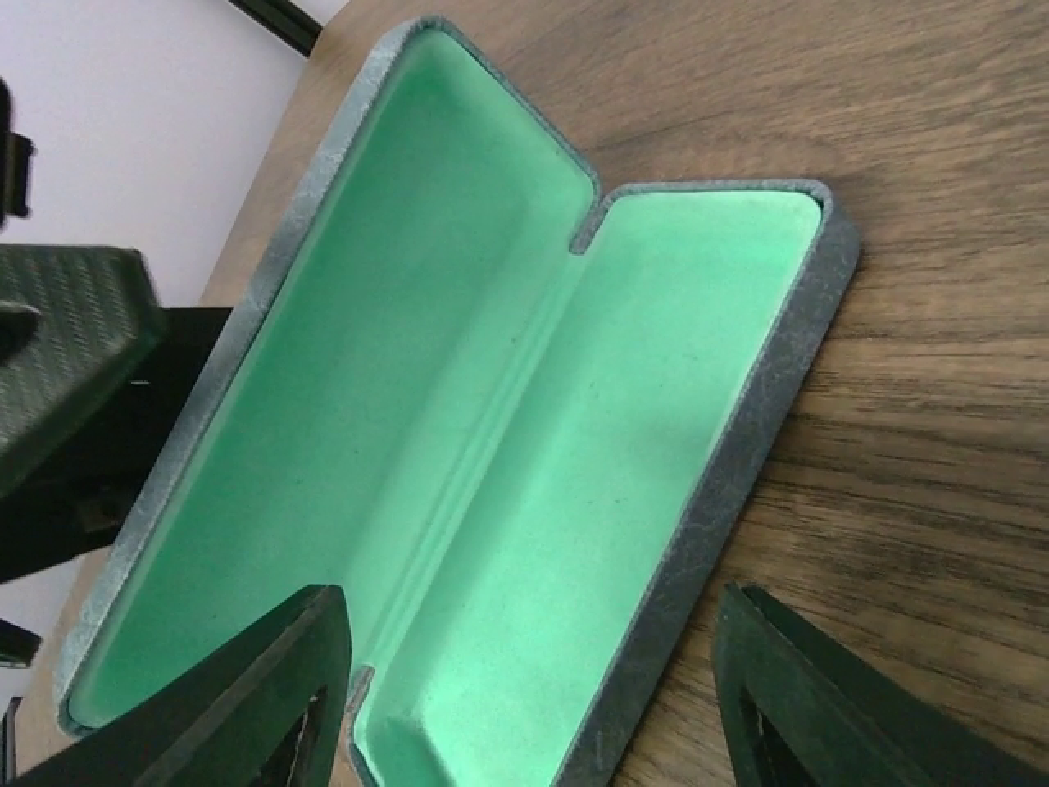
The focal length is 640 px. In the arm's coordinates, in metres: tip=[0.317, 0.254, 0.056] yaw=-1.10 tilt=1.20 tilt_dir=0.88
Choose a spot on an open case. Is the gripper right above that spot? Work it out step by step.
Open case: pixel (492, 377)
Where the gripper would land: (696, 665)
Offset right in the picture ≈ -0.037 m
Offset up in the picture ≈ 0.074 m
Picture right, in the arm's axes = (cos(yaw), sin(yaw)) = (cos(-1.10), sin(-1.10)) = (0.454, -0.891)
Picture up, in the arm's axes = (-sin(yaw), cos(yaw)) = (0.891, 0.454)
Move = offset right × picture right + offset up × picture up = -0.037 × (0.454, -0.891) + 0.074 × (0.891, 0.454) = (0.049, 0.067) m
Goal = tip + move = (0.317, 0.254) + (0.049, 0.067) = (0.366, 0.321) m
Length of the move = √(0.049² + 0.067²) = 0.083 m
Lined up (within 0.02 m)? 0.083 ≥ 0.02, so no
